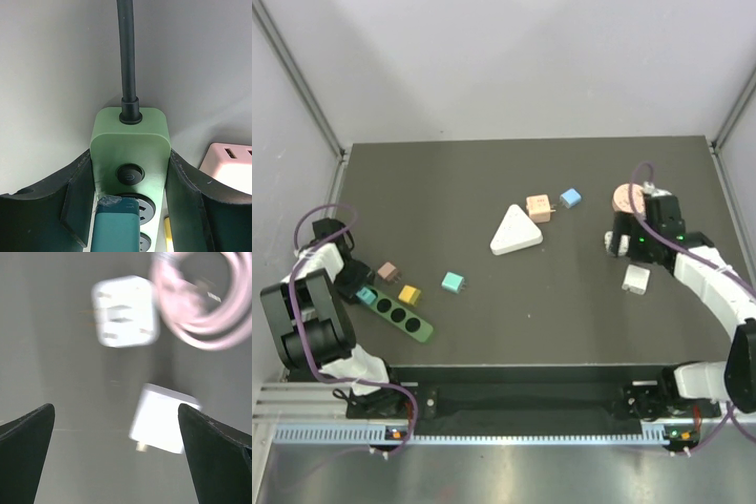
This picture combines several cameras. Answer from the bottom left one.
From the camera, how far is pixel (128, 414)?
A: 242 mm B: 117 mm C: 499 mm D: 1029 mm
A
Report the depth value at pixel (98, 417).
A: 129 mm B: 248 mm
B
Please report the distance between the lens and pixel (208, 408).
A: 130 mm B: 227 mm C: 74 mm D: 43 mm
B
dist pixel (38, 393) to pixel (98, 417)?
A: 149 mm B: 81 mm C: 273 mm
B
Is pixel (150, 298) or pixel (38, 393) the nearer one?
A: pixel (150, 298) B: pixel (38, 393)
A
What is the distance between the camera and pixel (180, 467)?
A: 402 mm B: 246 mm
B
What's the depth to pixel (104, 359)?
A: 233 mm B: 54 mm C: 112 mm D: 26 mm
A
